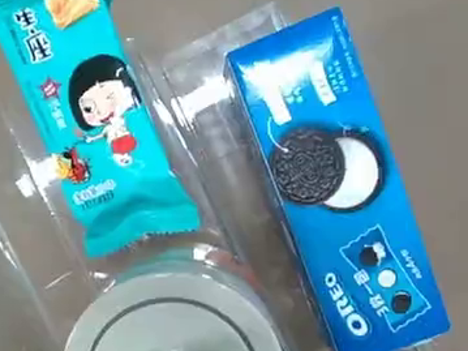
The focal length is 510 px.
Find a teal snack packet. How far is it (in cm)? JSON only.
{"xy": [50, 22], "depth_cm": 20.7}
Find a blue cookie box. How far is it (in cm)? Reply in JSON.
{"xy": [308, 54], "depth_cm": 24.6}
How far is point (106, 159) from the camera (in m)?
0.21
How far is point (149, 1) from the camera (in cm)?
32.5
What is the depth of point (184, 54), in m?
0.33
